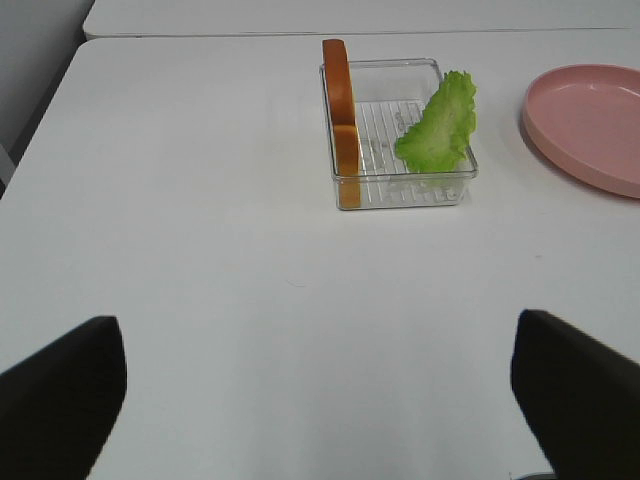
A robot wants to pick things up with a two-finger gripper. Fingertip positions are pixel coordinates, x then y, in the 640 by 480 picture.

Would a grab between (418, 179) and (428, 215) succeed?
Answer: Yes

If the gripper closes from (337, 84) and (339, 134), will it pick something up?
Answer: No

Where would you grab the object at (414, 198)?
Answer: [[310, 71], [358, 77]]

